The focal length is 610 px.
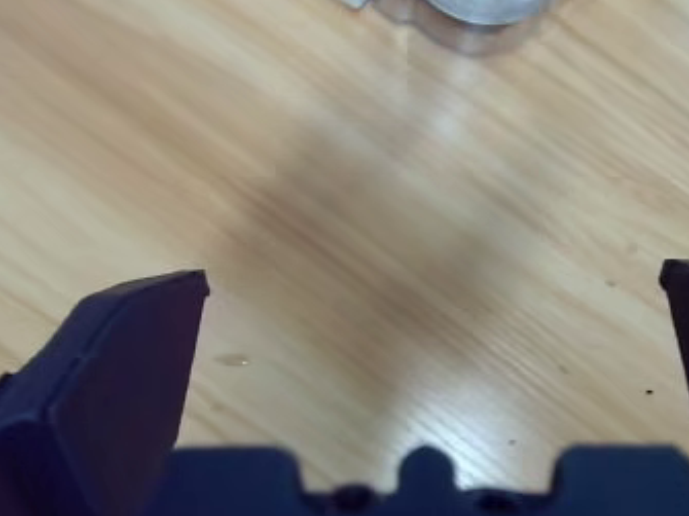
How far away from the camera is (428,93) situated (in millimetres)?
273

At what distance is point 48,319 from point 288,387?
0.101 meters

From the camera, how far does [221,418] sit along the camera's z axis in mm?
256

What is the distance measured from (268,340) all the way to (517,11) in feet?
0.549

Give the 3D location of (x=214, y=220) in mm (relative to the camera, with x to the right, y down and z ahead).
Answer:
(-54, -15, 269)

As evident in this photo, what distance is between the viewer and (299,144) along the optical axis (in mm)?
272

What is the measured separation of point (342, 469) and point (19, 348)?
140 mm

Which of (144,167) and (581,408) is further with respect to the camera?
(144,167)

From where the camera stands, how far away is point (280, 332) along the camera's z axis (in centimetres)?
26.0

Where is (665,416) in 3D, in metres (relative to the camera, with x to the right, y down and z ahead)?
(0.139, 0.068, 0.246)

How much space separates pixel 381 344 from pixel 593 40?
0.167 meters

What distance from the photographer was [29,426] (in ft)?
0.243

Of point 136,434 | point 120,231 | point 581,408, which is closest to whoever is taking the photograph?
point 136,434

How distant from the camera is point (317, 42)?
0.279m

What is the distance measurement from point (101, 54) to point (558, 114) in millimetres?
199

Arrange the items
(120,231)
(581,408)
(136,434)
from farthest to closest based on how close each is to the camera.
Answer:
(120,231)
(581,408)
(136,434)

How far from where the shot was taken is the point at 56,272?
0.269 metres

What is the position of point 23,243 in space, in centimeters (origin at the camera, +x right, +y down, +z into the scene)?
(-13.1, -0.5, 27.1)

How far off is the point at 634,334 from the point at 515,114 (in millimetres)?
111

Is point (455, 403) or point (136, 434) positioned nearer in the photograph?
point (136, 434)

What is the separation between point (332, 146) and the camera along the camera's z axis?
10.68 inches

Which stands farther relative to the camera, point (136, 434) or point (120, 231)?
point (120, 231)

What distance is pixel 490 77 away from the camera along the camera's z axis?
272mm
